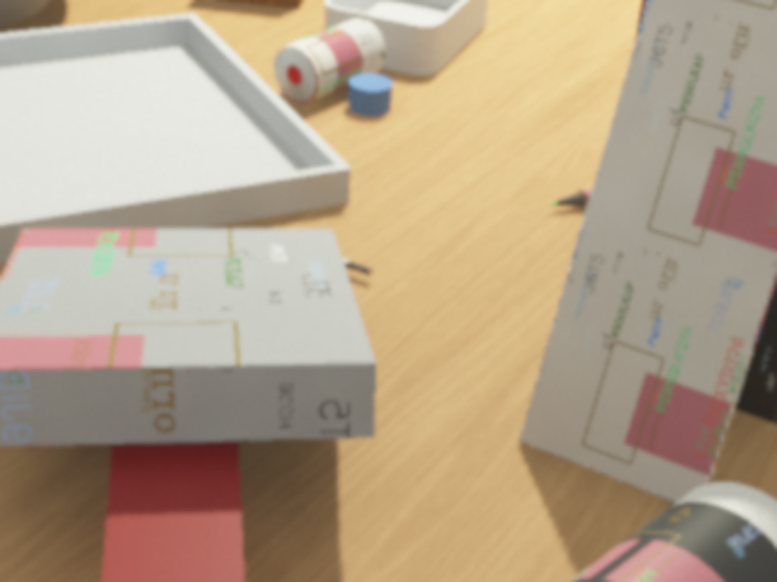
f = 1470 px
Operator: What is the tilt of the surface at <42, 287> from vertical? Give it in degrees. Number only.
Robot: 76
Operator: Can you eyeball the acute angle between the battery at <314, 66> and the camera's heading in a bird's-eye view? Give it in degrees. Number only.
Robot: 37
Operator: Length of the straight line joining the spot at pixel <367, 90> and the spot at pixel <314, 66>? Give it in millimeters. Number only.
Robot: 32
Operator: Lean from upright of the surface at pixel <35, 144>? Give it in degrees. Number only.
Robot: 90
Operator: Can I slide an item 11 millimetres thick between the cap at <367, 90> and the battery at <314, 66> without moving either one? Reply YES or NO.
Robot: NO
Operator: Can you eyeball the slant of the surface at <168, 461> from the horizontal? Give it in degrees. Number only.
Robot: 0
